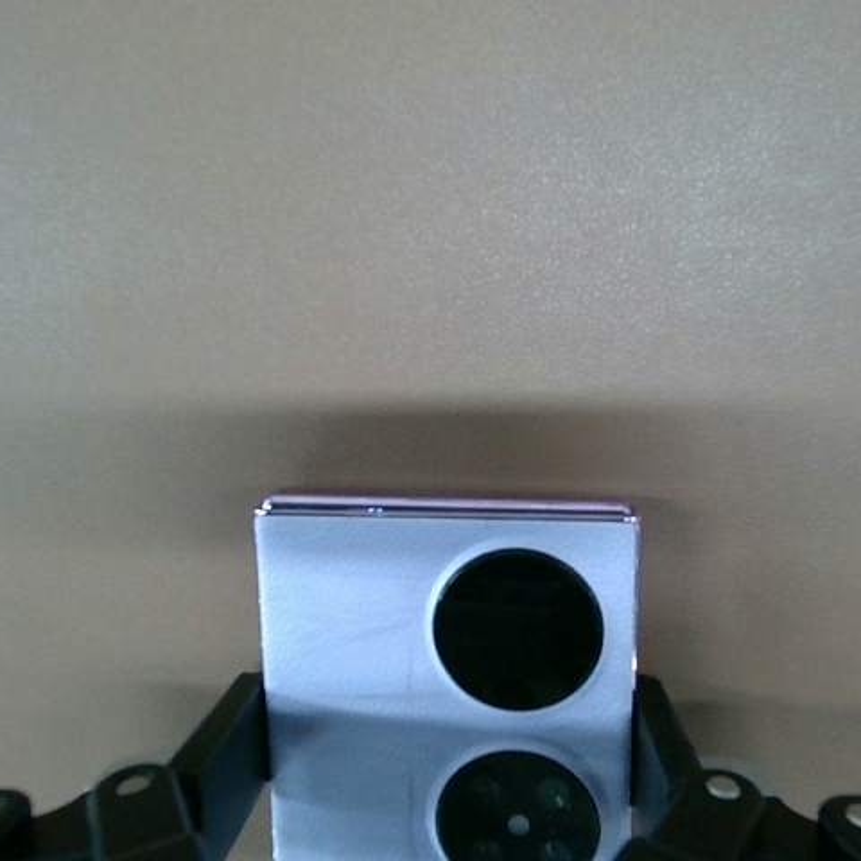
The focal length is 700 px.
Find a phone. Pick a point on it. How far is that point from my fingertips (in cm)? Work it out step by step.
Where the fingertips would meet: at (449, 701), depth ≈ 16.4 cm
Phone: at (449, 637), depth ≈ 12.7 cm
Ahead = object depth − fingertip depth = 12.7 − 16.4 = -3.7 cm
Right of the fingertips ≈ 0.2 cm
Down from the fingertips ≈ -2.6 cm
Distance = √(ahead² + right² + down²) = √((-3.7)² + 0.2² + (-2.6)²) = 4.5 cm
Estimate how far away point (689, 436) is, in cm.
13.7
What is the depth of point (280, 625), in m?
0.131
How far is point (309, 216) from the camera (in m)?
0.138
